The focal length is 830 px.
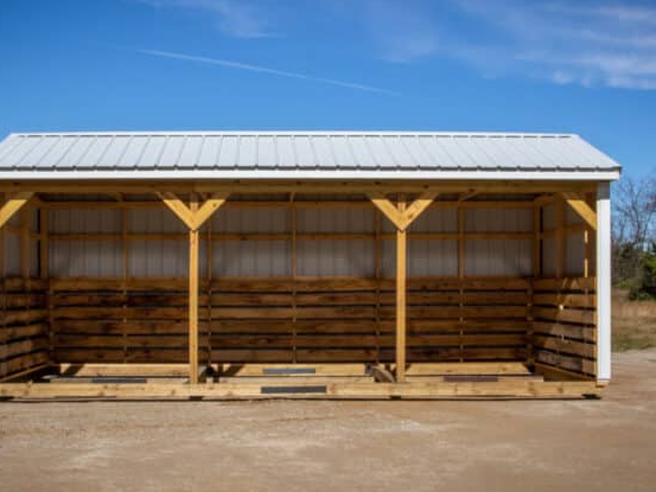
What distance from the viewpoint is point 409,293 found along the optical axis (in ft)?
47.2

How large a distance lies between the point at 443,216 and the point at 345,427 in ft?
19.3

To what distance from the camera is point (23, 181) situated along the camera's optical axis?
11371 millimetres

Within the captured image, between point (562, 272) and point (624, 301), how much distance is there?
21.4m

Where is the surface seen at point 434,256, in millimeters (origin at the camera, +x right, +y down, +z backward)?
(1862, 185, -14588)

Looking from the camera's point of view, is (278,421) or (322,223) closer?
(278,421)

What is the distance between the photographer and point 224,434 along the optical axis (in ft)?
30.0

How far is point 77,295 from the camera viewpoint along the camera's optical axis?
14.0 metres

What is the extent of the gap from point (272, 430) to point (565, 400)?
480 cm

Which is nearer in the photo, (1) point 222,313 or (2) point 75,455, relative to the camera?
(2) point 75,455

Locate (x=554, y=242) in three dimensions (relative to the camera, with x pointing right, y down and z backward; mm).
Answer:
(3745, -61, -13888)

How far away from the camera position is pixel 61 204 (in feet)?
46.0

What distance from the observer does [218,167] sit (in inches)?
446

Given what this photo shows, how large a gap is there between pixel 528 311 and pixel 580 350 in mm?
2200

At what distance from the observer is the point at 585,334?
12193 millimetres

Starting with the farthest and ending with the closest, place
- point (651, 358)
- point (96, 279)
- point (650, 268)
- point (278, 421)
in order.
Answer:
1. point (650, 268)
2. point (651, 358)
3. point (96, 279)
4. point (278, 421)

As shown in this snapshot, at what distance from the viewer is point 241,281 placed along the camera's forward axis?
14117 mm

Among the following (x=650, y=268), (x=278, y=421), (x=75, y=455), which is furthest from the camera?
(x=650, y=268)

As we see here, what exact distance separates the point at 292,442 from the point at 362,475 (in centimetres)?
159

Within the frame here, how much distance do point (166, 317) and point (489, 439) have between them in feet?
22.3

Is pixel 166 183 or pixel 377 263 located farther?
pixel 377 263

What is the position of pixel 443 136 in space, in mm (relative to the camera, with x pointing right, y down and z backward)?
(1815, -1725, -13157)

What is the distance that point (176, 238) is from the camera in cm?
1411
